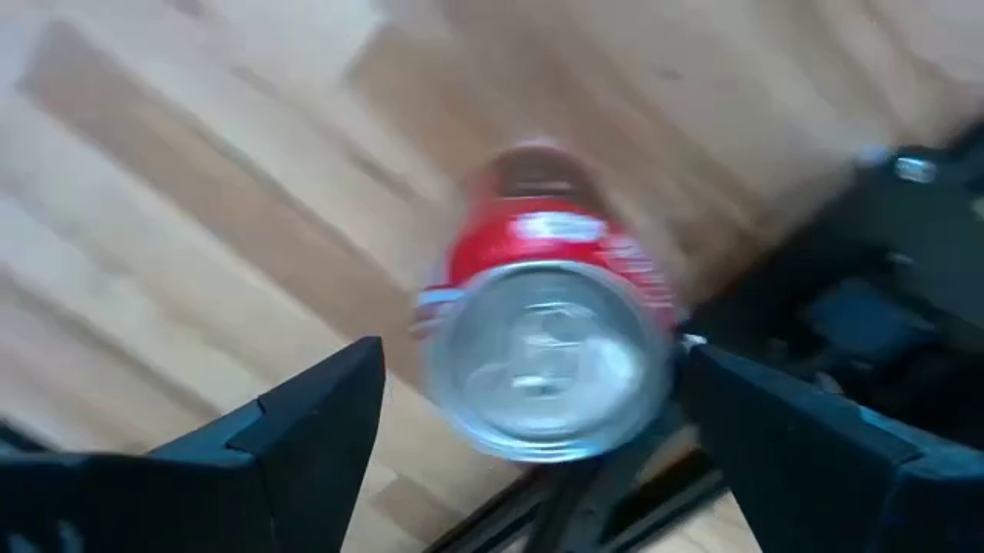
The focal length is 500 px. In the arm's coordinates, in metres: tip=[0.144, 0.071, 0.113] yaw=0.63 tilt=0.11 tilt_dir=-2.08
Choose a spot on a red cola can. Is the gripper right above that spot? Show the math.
Red cola can: at (545, 317)
Spot straight below the gripper: (550, 360)
Gap right in the picture ≈ -0.001 m
Gap up in the picture ≈ 0.011 m
Picture right, in the arm's axes = (cos(yaw), sin(yaw)) = (cos(0.63), sin(0.63)) = (0.808, 0.589)
Picture up, in the arm's axes = (-sin(yaw), cos(yaw)) = (-0.589, 0.808)
Move = gap right · picture right + gap up · picture up = -0.001 · (0.808, 0.589) + 0.011 · (-0.589, 0.808) = (-0.007, 0.008) m
New position = tip + move = (0.144, 0.071) + (-0.007, 0.008) = (0.137, 0.079) m
Length of the move = √((-0.007)² + 0.008²) = 0.011 m
Lined up (within 0.02 m)? 0.011 < 0.02, so yes
